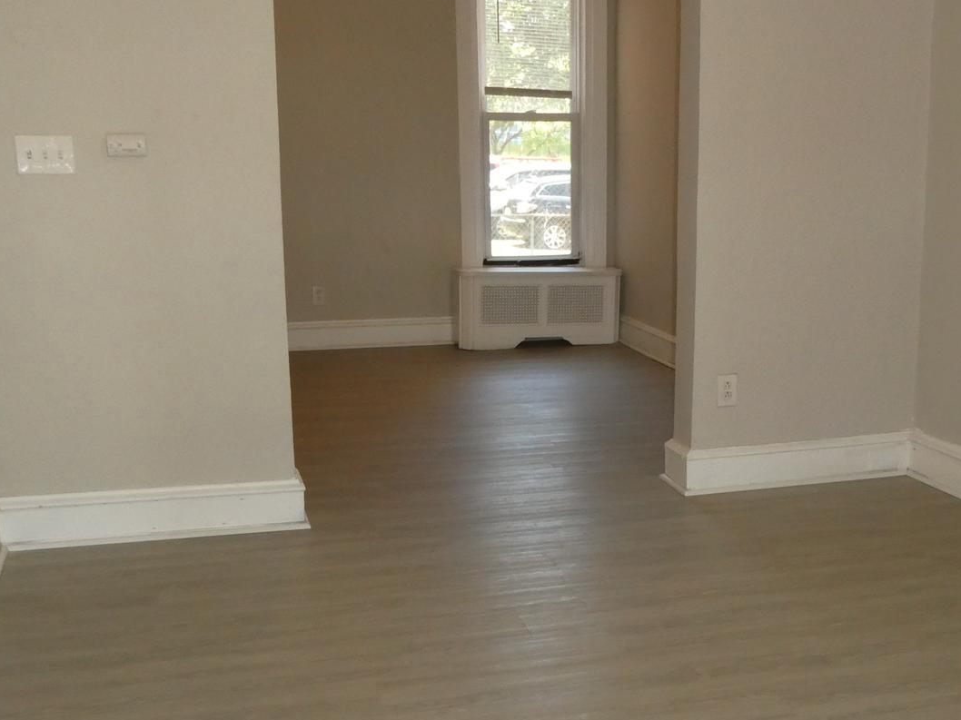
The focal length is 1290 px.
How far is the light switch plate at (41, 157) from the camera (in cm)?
398.7
